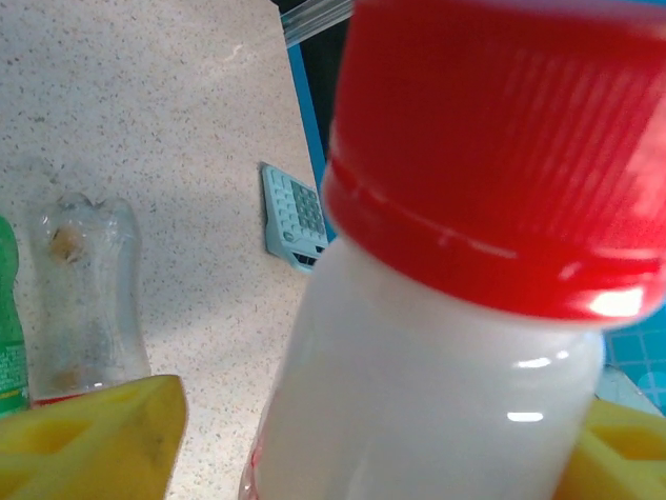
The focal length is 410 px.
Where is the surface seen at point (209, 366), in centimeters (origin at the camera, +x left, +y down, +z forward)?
(11.1, 10.5, 36.9)

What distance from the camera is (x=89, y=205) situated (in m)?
0.30

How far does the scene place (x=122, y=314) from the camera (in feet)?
1.00

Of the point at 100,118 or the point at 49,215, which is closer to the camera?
the point at 49,215

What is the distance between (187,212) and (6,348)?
0.21 metres

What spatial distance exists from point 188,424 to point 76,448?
0.31 m

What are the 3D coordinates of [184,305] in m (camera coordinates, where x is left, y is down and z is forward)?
(0.130, 0.049, 0.359)

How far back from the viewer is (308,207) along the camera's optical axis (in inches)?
21.92

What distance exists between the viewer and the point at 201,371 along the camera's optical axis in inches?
14.15

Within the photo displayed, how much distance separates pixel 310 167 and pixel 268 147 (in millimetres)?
109

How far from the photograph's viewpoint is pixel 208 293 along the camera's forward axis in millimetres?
388

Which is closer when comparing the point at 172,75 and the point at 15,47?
the point at 15,47

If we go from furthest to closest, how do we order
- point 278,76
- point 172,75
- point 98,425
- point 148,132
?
point 278,76 > point 172,75 > point 148,132 > point 98,425

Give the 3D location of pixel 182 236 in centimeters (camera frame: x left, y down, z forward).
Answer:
(13.7, -1.3, 37.4)

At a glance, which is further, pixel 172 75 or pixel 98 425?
pixel 172 75

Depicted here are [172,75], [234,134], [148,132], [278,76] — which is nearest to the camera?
[148,132]

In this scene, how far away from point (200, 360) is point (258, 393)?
8.4 cm

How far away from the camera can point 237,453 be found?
14.77 inches

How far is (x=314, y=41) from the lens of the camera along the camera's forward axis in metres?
0.69

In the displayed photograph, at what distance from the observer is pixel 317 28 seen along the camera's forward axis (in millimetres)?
675

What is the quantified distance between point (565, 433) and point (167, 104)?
417mm

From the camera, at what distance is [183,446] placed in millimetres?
327

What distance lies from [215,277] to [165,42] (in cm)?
24.0
